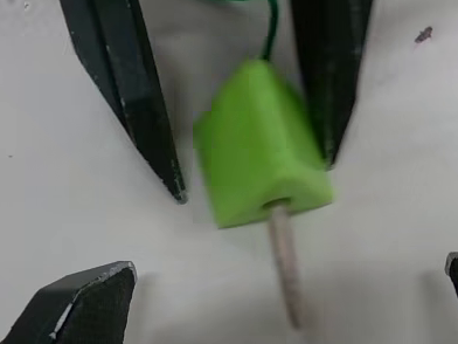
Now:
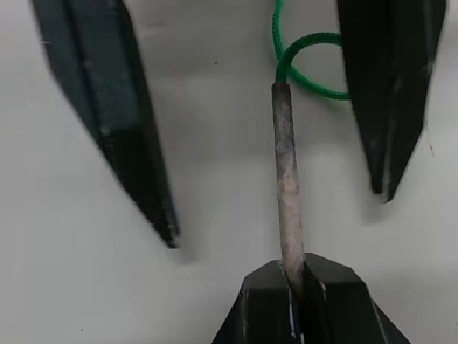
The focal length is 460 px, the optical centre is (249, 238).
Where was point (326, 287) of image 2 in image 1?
on the gripper
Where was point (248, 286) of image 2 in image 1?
on the gripper
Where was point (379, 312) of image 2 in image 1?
on the gripper
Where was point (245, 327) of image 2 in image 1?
on the gripper
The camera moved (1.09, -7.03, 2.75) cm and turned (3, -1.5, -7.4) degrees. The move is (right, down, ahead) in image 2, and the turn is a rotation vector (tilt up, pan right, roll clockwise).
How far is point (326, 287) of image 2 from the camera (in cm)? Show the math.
Match in image 1: it moves with the camera, so can't triangulate
Depth by eye ≈ 7.6 cm
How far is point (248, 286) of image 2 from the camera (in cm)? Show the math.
Match in image 1: it moves with the camera, so can't triangulate
Depth by eye ≈ 8.1 cm
